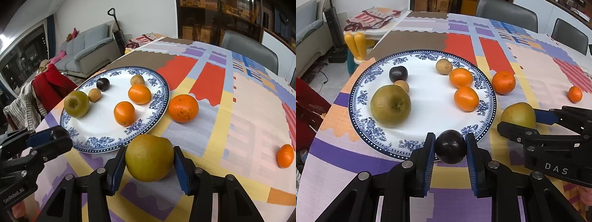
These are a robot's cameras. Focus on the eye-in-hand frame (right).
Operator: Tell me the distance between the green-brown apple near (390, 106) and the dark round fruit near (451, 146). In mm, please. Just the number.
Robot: 79
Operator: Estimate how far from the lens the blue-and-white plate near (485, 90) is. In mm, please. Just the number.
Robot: 221
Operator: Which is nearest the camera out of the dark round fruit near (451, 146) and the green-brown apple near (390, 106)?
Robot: dark round fruit
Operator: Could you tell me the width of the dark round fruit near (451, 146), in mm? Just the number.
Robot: 25
